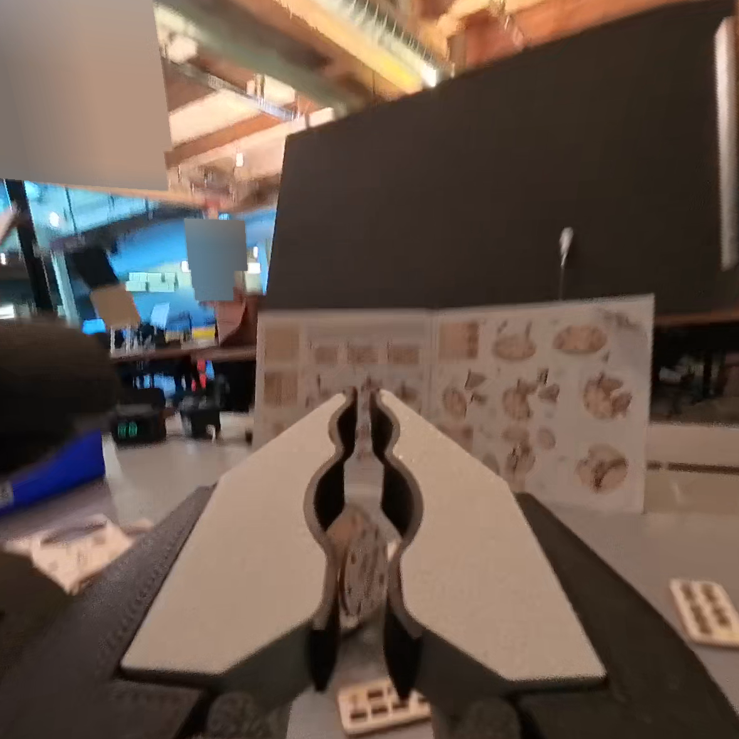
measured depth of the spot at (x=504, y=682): 5.8 cm
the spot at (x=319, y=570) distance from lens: 7.4 cm
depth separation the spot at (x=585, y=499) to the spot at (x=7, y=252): 425.7 cm
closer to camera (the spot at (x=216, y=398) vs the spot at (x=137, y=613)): The spot at (x=137, y=613)
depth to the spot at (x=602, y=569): 7.5 cm
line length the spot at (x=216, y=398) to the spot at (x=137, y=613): 80.2 cm
